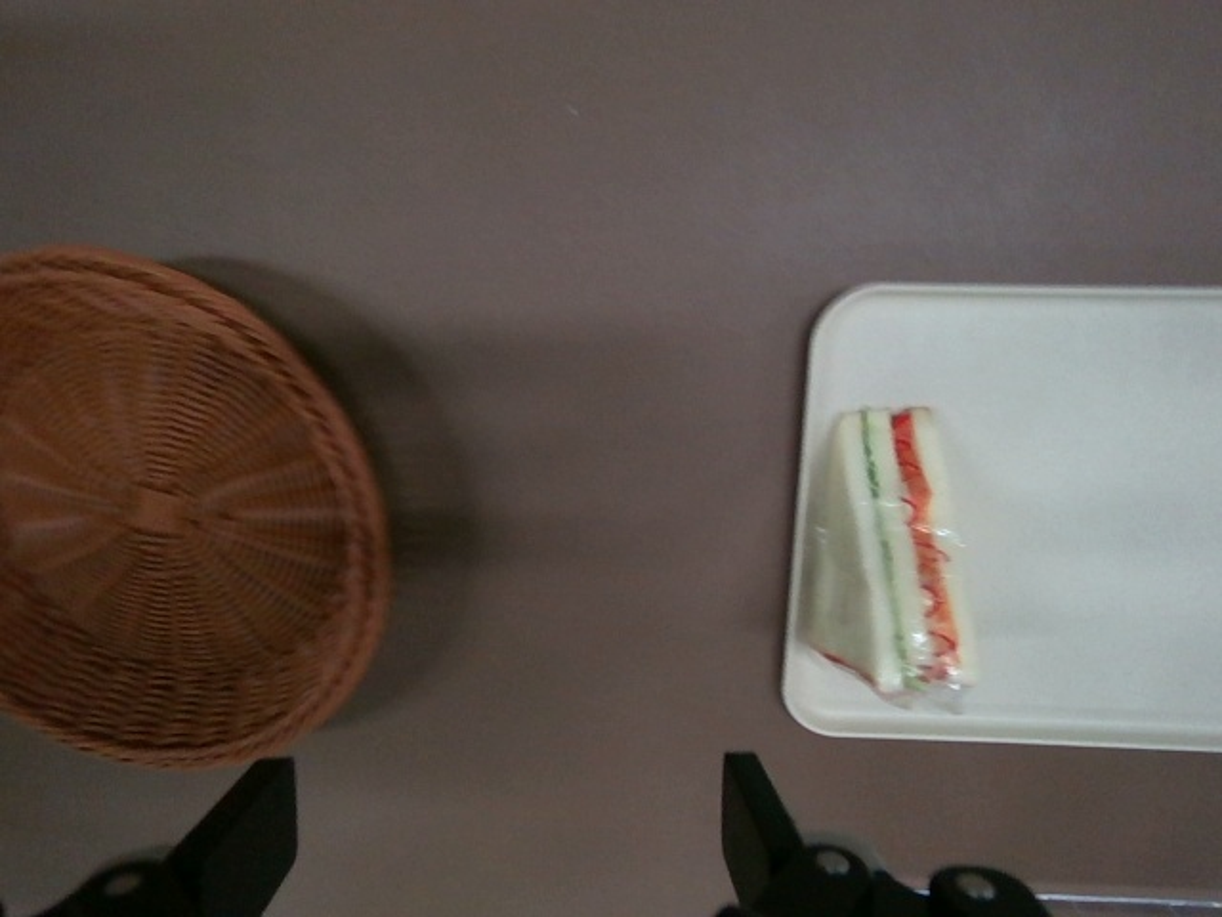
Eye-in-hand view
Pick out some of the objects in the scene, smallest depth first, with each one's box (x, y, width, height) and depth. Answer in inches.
1. wrapped sandwich: [808, 407, 170, 292]; 13.4 in
2. white tray: [783, 287, 439, 464]; 15.3 in
3. brown wicker basket: [0, 246, 391, 520]; 17.2 in

